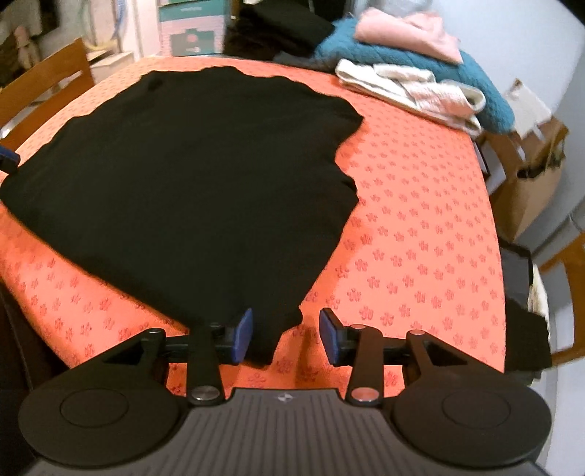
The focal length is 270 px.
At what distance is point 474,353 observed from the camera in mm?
190

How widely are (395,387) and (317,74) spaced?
0.532 metres

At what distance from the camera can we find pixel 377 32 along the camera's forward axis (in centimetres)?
35.5

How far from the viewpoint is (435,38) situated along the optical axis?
0.322 m

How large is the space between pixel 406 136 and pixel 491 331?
0.301 meters

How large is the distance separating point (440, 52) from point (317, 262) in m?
0.450

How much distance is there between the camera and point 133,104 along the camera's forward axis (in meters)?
0.329

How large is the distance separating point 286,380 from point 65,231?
0.793 ft

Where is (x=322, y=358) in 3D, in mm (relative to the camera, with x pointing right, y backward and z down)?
(28, -187, 78)

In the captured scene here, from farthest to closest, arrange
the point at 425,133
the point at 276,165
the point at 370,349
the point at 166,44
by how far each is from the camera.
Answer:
the point at 166,44 → the point at 425,133 → the point at 276,165 → the point at 370,349

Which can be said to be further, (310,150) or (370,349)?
(310,150)

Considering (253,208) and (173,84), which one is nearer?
(253,208)

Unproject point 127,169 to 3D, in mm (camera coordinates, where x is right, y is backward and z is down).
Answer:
(-168, -250, -87)

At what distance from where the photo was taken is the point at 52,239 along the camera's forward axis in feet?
0.663

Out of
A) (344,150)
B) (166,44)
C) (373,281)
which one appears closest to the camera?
(373,281)

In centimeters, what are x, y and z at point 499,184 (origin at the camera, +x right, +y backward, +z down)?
(75.4, -71.8, -22.9)

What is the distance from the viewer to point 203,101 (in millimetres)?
347

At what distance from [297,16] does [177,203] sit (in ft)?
1.625

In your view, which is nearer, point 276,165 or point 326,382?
point 326,382

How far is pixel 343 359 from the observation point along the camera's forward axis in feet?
0.309

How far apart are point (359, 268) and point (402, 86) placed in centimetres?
38.7

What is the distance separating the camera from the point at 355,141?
13.20 inches

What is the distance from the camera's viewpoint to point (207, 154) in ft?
0.893
